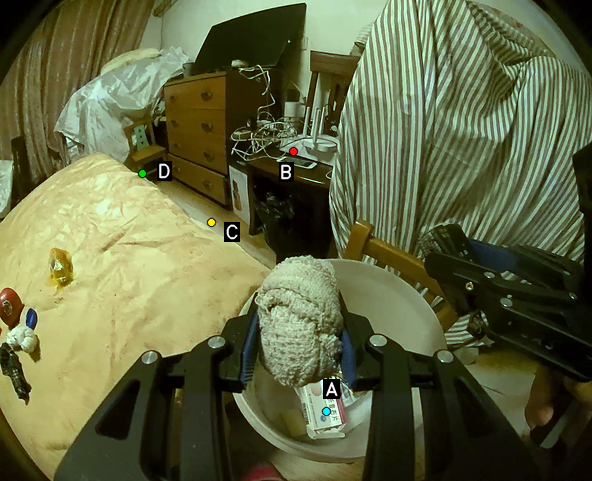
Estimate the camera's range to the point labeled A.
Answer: 29.2 cm
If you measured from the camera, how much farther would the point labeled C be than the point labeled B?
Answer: 32.9 cm
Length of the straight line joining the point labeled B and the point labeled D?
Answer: 141.2 cm
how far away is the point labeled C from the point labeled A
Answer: 124.6 cm
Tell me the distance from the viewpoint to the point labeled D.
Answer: 152.2 cm
